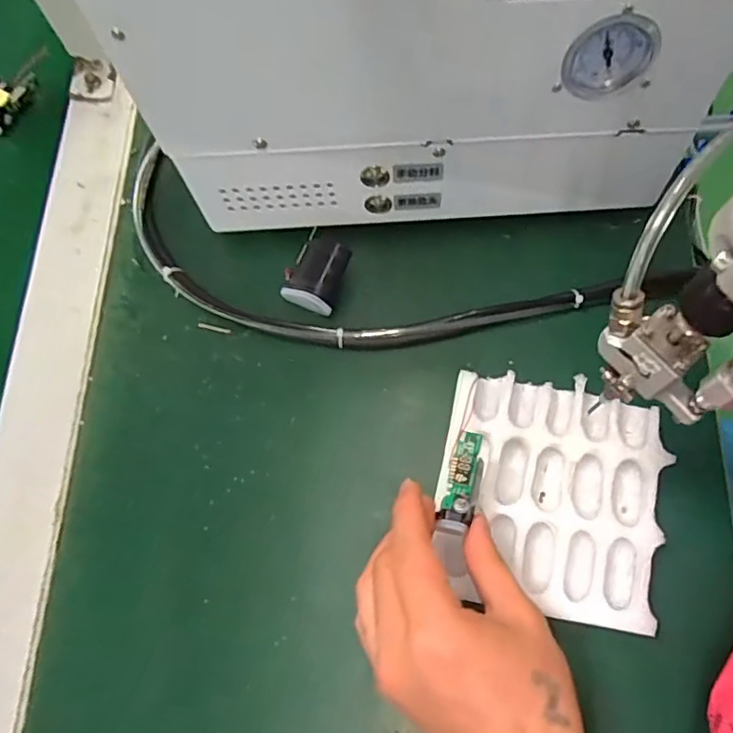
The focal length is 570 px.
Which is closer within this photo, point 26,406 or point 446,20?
point 446,20

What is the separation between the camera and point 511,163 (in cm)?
34.6

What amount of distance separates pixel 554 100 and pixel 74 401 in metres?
0.333

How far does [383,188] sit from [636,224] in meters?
0.185

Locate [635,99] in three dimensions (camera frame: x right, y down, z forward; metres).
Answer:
(0.145, -0.141, 0.306)

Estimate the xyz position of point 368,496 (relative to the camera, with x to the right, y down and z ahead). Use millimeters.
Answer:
(3, 78, 334)

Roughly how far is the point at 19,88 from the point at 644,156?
1.494 ft

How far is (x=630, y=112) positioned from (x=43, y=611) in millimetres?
427

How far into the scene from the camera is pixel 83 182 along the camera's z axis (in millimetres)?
448

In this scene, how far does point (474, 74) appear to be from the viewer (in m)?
0.294

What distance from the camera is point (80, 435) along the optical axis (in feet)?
1.218

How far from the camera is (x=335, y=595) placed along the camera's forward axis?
32.1 cm

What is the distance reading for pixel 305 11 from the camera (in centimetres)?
26.9

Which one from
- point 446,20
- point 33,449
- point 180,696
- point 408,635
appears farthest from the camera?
point 33,449

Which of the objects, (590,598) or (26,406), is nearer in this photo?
(590,598)

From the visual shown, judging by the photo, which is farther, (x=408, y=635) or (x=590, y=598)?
(x=590, y=598)

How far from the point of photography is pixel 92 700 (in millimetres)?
315

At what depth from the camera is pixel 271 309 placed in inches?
15.73

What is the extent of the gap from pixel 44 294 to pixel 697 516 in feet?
1.452

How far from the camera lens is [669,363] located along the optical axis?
0.670 feet

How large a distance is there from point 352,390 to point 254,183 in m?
0.136

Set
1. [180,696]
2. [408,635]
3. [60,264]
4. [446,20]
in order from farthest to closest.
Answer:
[60,264] → [180,696] → [446,20] → [408,635]

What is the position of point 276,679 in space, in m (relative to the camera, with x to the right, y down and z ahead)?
(-0.049, 0.175, 0.310)
